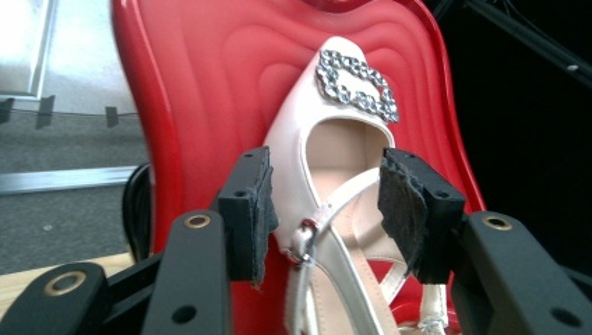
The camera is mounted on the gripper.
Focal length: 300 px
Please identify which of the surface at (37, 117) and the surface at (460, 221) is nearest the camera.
surface at (460, 221)

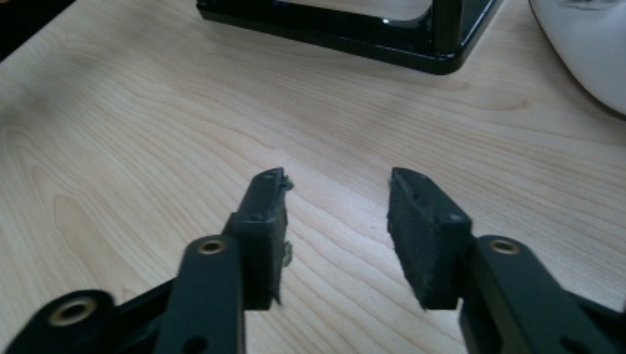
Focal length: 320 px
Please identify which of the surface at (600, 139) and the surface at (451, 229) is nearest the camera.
surface at (451, 229)

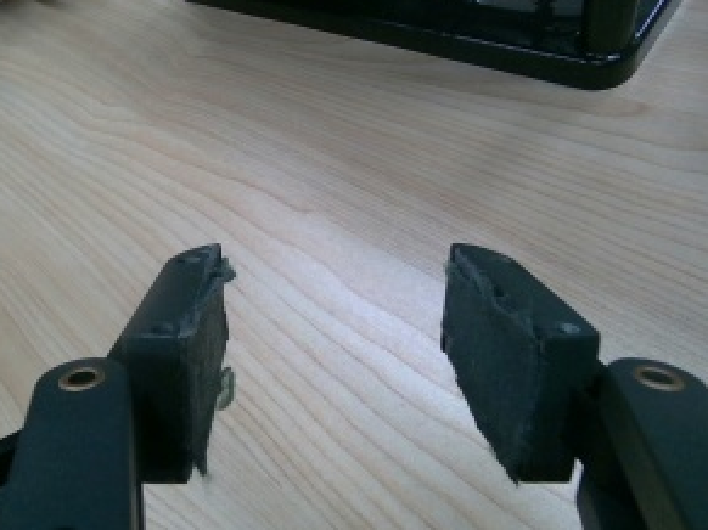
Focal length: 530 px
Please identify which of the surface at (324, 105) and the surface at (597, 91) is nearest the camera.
surface at (597, 91)

